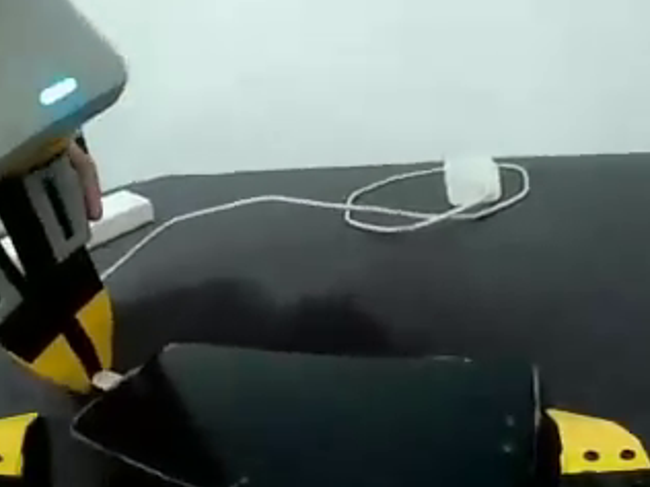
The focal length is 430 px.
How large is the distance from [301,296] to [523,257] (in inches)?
5.01

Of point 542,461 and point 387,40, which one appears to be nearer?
point 542,461

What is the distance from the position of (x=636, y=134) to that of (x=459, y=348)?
1.253 feet

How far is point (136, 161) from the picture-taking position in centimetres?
86.0

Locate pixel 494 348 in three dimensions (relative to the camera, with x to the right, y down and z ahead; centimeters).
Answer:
(6.8, 4.2, 16.0)

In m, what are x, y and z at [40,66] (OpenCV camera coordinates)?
(-0.058, -0.036, 0.070)

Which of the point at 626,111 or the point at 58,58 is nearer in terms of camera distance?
the point at 58,58

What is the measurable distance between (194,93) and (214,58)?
83mm

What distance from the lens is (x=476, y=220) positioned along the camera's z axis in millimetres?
295

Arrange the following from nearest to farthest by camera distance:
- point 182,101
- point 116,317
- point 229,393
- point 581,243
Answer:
1. point 229,393
2. point 581,243
3. point 116,317
4. point 182,101

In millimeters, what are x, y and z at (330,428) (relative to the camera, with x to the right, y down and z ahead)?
(2, 58, 128)

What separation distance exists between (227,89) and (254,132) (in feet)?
0.279

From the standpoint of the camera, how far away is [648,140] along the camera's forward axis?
1.195 feet

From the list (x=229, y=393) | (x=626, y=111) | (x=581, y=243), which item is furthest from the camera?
(x=626, y=111)

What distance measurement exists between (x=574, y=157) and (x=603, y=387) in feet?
1.198

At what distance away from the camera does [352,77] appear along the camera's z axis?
1.740ft

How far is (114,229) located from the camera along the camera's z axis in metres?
0.433

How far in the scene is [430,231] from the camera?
0.975 feet

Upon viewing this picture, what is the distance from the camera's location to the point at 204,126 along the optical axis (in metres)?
0.710

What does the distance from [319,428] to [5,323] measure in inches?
4.72

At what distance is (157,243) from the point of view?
1.305 feet

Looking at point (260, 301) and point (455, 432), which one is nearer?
point (455, 432)

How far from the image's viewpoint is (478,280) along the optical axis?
216mm
